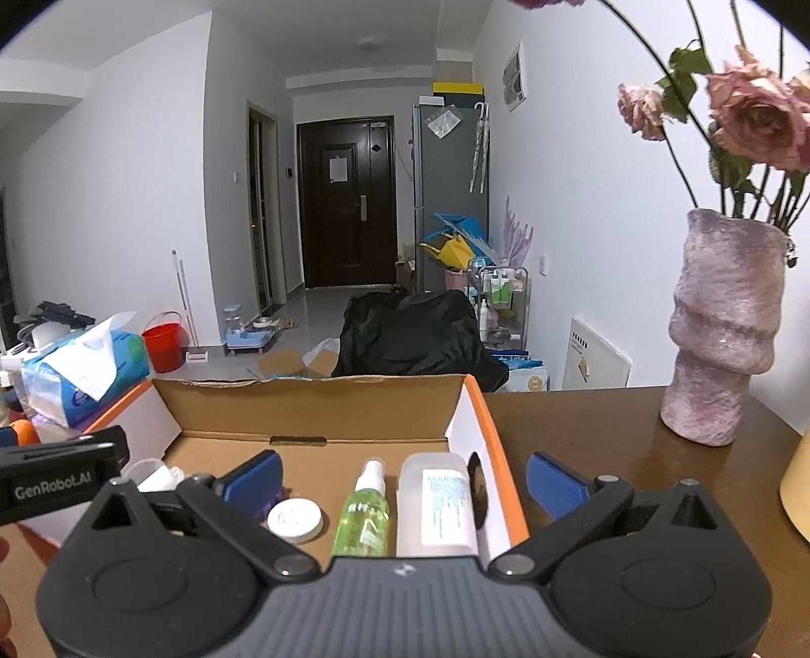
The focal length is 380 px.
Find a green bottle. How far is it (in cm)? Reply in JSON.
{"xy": [361, 535], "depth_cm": 21.4}
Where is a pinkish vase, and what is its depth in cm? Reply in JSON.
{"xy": [724, 325], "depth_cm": 26.1}
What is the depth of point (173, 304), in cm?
239.1
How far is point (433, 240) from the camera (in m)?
2.523
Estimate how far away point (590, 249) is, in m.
1.134
